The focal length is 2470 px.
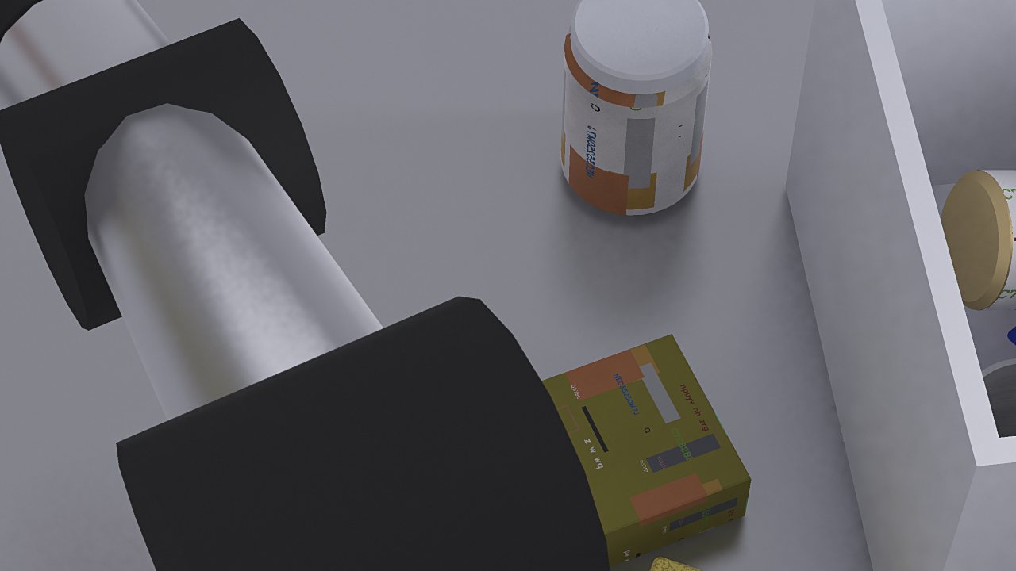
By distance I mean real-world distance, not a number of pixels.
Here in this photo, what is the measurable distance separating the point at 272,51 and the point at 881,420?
1.406 feet

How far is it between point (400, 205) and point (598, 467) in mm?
211

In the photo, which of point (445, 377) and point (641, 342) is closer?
point (445, 377)

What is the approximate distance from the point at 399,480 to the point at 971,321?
0.764m

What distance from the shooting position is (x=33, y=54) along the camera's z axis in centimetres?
88.0

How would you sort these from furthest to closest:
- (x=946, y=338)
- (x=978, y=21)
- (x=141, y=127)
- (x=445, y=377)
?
(x=978, y=21) > (x=946, y=338) > (x=141, y=127) > (x=445, y=377)

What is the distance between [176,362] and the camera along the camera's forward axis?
0.666 metres

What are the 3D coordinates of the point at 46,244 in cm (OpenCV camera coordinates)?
(-16.5, -1.5, 88.1)

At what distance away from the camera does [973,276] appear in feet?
3.792

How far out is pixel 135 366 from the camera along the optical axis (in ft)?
4.136

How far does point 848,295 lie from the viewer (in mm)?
1189

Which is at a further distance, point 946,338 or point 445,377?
point 946,338

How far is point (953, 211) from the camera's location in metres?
1.173

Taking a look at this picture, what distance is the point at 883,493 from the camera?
3.788 ft

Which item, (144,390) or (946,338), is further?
(144,390)

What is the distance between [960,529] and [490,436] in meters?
0.501

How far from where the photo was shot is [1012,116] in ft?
4.191

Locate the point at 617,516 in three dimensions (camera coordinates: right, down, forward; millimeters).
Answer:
(52, 110, 1169)

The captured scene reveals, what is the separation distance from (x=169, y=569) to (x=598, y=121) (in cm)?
68.9

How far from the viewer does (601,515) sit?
1169 mm

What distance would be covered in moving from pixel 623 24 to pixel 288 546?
2.358 ft

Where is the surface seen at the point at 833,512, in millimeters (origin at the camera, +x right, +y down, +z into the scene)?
(160, 112, 1214)

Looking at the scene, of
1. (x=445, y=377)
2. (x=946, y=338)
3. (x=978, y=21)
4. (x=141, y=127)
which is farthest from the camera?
(x=978, y=21)
